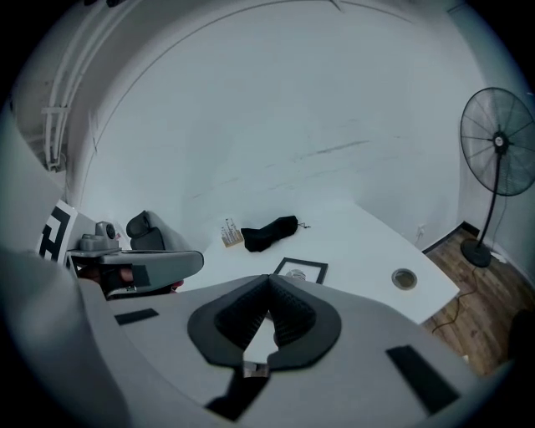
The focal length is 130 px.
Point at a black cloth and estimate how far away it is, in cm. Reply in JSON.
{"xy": [259, 240], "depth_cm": 54.8}
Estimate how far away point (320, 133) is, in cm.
52.5
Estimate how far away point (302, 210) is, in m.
0.671
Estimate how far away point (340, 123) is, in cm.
49.3
